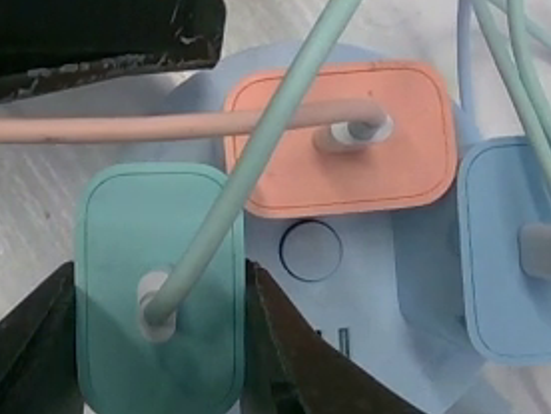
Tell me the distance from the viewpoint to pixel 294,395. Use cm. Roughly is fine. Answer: 9 centimetres or so.
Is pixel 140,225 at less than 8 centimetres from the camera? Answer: No.
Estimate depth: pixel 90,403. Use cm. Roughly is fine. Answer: I'd say 13 centimetres.
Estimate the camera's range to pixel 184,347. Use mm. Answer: 131 millimetres from the camera.
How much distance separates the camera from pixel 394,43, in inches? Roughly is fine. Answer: It's 9 inches away.
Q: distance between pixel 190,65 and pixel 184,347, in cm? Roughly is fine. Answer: About 5 centimetres apart.
